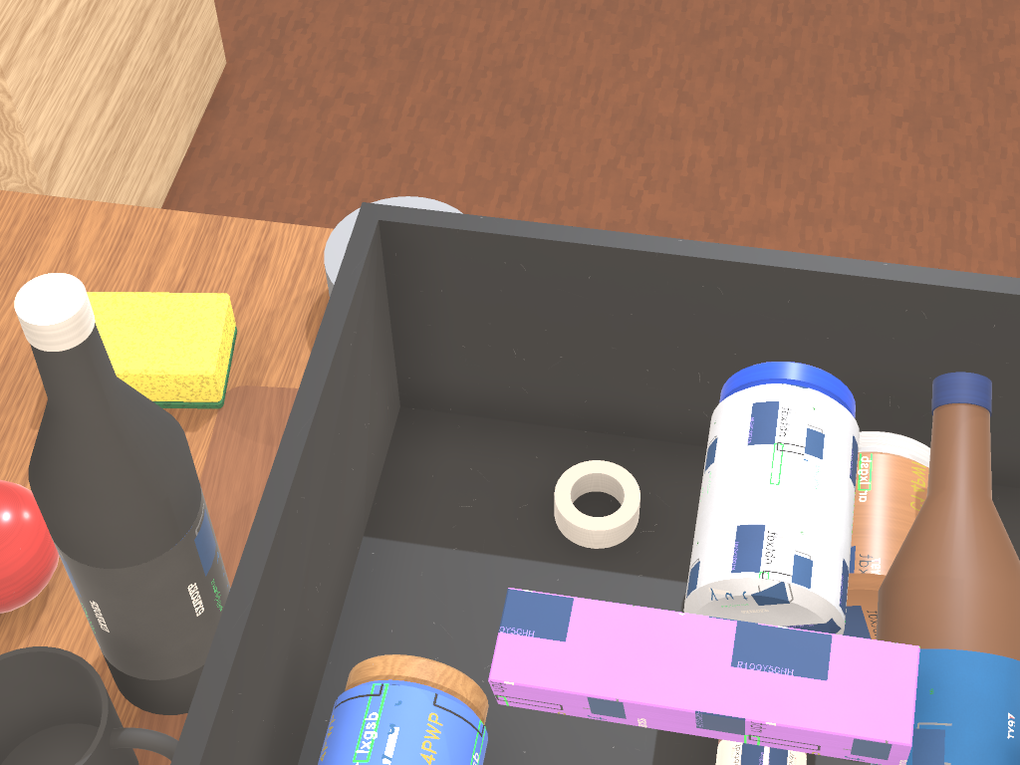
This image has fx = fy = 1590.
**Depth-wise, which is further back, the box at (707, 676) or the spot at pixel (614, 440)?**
The spot at pixel (614, 440)

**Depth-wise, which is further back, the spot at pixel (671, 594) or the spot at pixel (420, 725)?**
The spot at pixel (671, 594)

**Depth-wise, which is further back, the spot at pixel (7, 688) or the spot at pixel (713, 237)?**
The spot at pixel (713, 237)

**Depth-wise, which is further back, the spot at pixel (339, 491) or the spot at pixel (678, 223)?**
The spot at pixel (678, 223)

